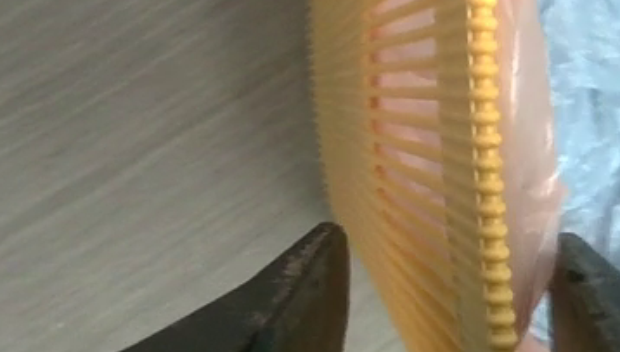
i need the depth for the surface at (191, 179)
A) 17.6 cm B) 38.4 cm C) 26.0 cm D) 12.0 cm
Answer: B
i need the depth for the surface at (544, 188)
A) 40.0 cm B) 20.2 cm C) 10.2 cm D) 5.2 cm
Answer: C
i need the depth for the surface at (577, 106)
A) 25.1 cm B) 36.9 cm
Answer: A
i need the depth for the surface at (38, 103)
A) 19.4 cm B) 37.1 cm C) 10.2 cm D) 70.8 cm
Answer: B
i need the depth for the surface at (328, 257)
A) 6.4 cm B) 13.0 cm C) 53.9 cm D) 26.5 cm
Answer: B
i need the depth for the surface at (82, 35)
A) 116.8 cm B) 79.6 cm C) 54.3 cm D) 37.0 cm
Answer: D
